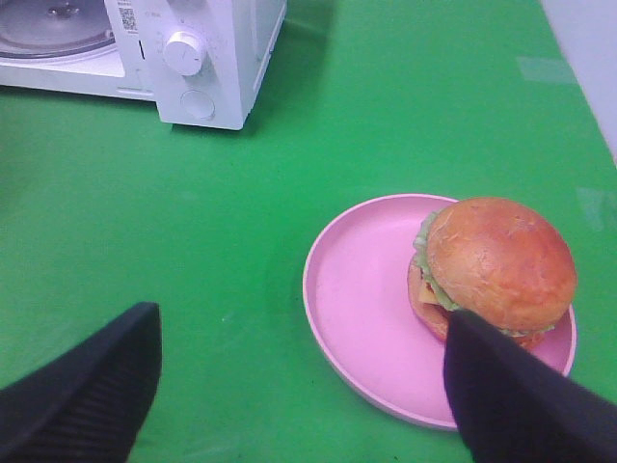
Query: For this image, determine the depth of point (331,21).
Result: 69.7 cm.
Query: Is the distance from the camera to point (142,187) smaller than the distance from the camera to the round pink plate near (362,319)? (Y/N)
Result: N.
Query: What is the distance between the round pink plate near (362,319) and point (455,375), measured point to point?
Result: 26.6 cm.
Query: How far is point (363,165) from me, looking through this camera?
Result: 50.8 cm.
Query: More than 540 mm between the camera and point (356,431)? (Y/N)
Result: N.
